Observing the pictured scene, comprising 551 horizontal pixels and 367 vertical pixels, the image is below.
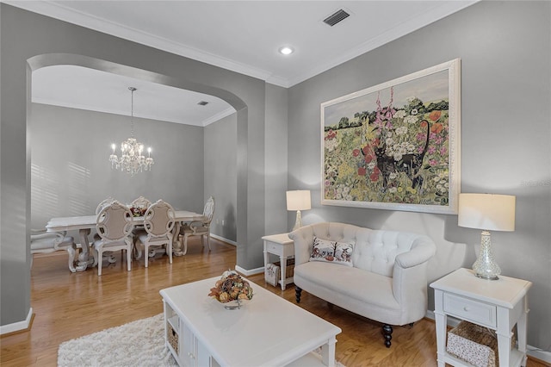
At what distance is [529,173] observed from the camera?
2105mm

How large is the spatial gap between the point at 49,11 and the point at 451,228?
4.38 meters

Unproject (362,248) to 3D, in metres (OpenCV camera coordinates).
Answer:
(0.98, 0.73, 2.99)

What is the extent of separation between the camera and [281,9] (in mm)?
2660

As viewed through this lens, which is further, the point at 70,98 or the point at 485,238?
the point at 70,98

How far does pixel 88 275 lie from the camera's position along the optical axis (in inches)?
160

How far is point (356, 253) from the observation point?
303 cm

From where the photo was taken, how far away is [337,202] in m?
3.63

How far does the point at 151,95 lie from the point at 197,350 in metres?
4.79

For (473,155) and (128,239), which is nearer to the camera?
(473,155)

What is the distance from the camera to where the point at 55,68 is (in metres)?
3.98

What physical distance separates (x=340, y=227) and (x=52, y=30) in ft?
12.2

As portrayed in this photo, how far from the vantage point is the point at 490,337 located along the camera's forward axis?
1992mm

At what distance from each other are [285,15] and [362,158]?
181 centimetres

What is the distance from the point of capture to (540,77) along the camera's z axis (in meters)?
2.06

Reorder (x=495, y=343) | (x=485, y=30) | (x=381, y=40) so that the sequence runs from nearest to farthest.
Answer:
(x=495, y=343) → (x=485, y=30) → (x=381, y=40)

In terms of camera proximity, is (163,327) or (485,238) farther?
(163,327)

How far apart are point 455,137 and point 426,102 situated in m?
0.47

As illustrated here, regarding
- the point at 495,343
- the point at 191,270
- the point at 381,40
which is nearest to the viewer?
the point at 495,343

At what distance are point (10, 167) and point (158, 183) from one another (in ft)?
14.3

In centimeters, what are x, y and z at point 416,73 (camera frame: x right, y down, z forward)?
(147, -114, 279)

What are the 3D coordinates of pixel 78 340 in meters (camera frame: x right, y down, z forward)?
(-1.70, 1.36, 2.31)

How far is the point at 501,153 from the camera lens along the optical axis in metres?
2.25
